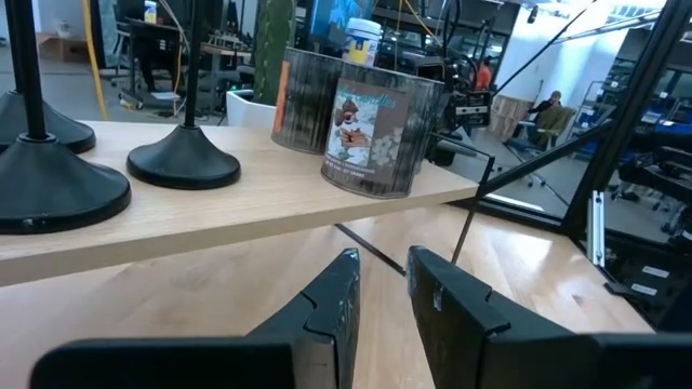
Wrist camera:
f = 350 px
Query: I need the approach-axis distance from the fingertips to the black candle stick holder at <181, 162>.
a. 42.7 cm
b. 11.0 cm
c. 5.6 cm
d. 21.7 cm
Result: b. 11.0 cm
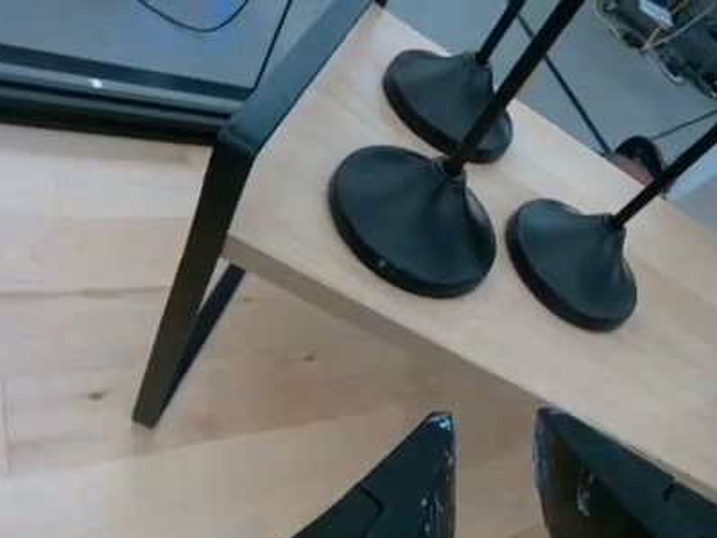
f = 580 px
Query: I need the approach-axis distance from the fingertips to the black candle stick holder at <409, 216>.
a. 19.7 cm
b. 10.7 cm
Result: b. 10.7 cm
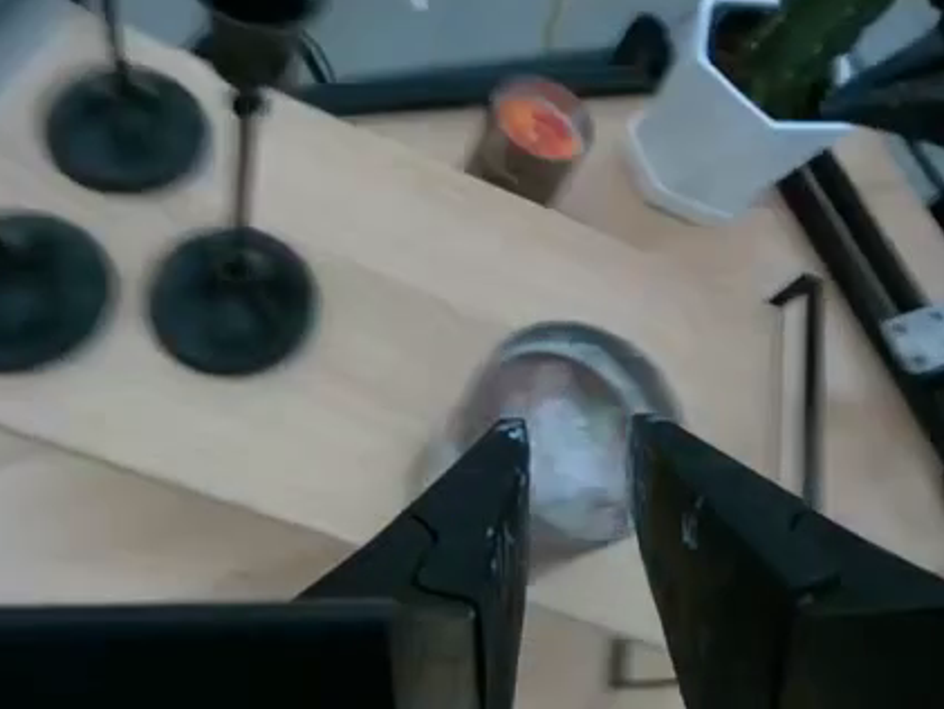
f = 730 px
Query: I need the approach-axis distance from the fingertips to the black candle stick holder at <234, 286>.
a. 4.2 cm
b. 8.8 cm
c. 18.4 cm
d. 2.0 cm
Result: c. 18.4 cm
